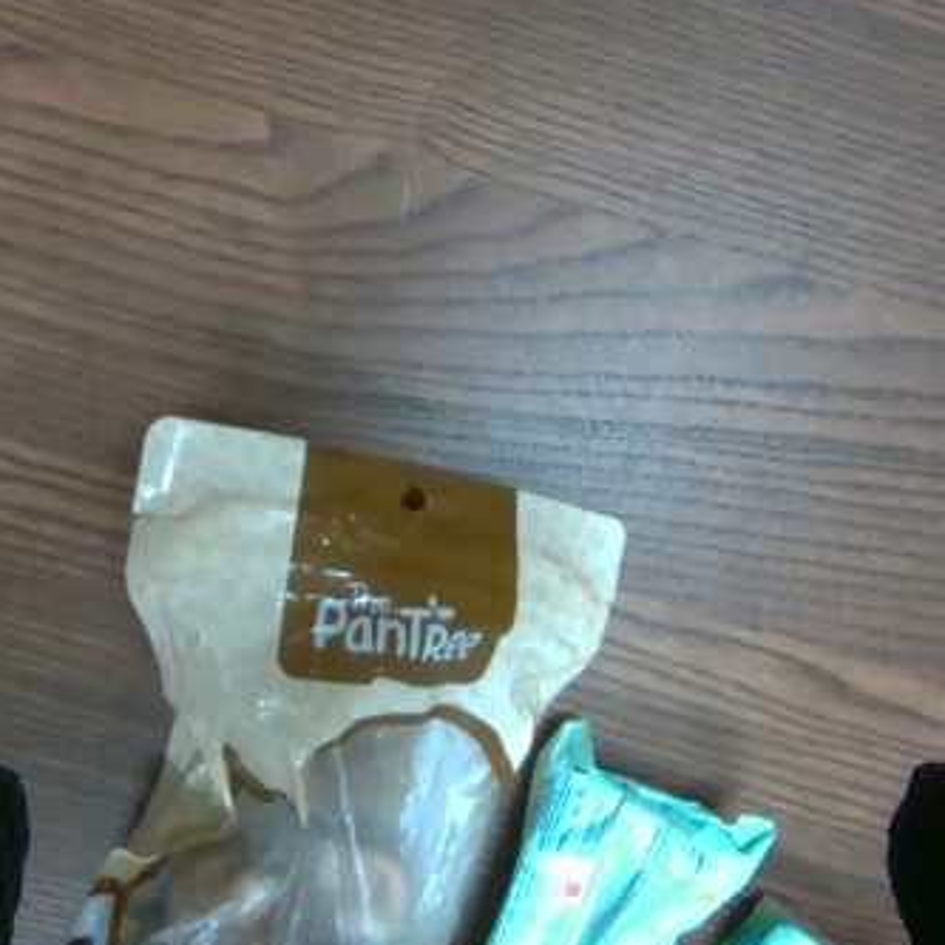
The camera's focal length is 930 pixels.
Does the gripper lie to the right of the pantree pouch seen at (373, 594) in the frame? (Y/N)
Answer: Y.
If we drive the gripper forward 30 centimeters, do the fingertips go past the point where they'd be even with the pantree pouch seen at (373, 594)? (Y/N)
Answer: Y.
